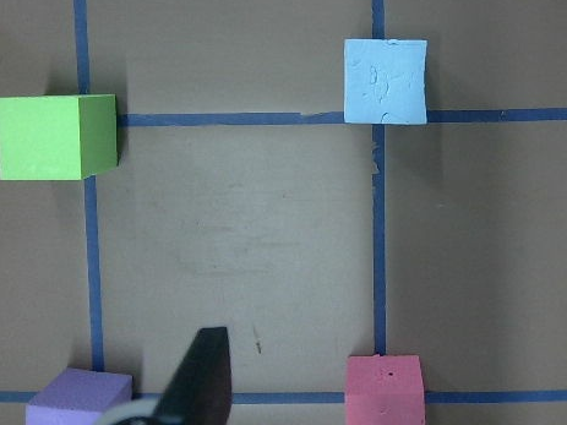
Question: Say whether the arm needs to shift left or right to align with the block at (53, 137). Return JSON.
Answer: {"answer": "left"}

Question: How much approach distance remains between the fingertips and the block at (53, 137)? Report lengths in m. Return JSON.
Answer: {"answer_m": 0.251}

